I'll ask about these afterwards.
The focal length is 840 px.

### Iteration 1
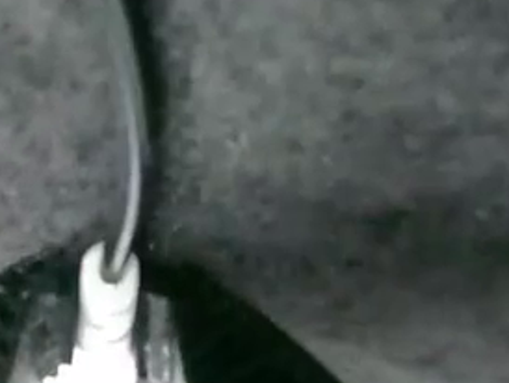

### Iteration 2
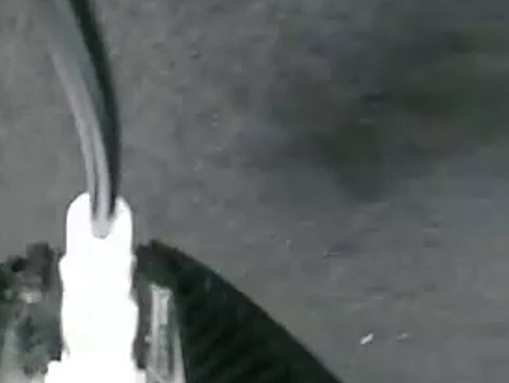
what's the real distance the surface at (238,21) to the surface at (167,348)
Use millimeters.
58 mm
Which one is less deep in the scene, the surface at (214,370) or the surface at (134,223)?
The surface at (214,370)
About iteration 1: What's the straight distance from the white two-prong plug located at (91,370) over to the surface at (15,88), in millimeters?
55 mm
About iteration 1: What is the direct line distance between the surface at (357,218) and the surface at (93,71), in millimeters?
31 mm
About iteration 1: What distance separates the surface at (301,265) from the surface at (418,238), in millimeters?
17 mm
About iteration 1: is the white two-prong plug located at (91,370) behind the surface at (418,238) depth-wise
Yes
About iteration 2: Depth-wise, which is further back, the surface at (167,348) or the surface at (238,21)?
The surface at (238,21)
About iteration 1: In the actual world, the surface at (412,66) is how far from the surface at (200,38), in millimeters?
18 mm
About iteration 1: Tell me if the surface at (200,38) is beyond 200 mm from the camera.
No
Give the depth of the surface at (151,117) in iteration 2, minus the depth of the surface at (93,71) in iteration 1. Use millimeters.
78 mm
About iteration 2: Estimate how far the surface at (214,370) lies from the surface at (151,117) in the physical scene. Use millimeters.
68 mm
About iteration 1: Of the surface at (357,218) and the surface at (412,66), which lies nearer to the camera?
The surface at (412,66)
